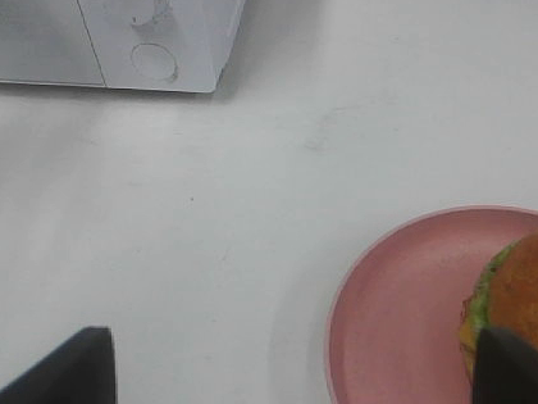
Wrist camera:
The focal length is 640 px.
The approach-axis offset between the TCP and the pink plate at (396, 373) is 20.0 centimetres.
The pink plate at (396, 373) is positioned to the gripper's right.
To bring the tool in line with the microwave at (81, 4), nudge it left.
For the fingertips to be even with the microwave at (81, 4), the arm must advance 39.6 centimetres.
